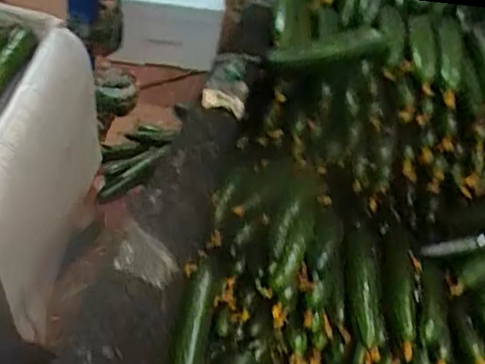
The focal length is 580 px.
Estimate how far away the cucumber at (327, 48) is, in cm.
62.7
